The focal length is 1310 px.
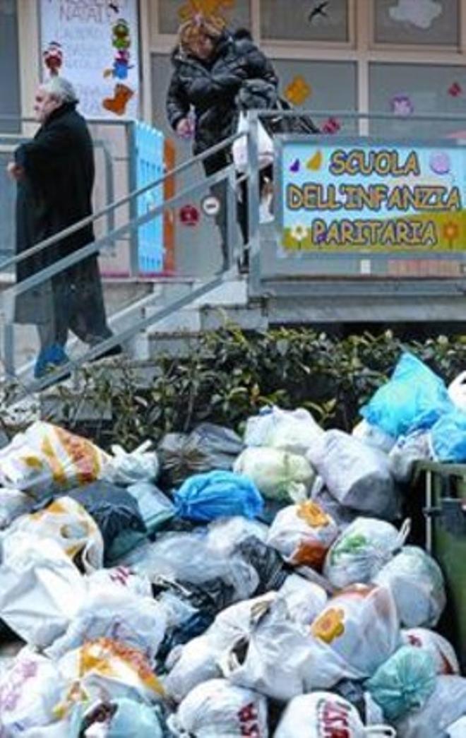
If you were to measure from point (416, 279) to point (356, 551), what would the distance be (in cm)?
302

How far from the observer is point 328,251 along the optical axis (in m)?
7.29

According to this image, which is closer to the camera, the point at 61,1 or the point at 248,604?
the point at 248,604

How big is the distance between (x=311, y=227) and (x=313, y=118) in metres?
1.09

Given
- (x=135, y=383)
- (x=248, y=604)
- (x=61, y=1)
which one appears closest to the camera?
(x=248, y=604)

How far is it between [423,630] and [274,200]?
3.23m

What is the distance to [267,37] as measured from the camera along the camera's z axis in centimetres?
1025

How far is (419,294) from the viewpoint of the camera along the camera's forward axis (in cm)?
759

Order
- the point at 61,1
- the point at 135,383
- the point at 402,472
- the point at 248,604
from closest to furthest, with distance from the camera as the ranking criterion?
1. the point at 248,604
2. the point at 402,472
3. the point at 135,383
4. the point at 61,1

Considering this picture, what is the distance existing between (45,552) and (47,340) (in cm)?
221

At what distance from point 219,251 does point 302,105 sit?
3.48 metres

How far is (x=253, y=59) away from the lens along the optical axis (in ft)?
25.6

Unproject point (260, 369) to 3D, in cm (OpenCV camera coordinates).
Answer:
(15, 0, 691)

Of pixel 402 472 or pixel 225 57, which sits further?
pixel 225 57

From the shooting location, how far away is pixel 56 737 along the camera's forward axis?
4043 millimetres

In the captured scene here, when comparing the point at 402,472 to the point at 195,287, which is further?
the point at 195,287

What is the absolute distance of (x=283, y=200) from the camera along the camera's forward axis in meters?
7.20

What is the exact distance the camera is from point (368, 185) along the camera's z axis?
7.32m

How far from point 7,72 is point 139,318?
11.4 ft

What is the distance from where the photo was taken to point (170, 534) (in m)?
5.29

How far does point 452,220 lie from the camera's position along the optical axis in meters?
7.48

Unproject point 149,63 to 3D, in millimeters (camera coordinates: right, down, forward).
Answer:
(-631, -2307, 9883)

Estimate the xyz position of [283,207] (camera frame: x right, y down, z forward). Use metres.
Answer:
(0.28, -0.89, 7.21)
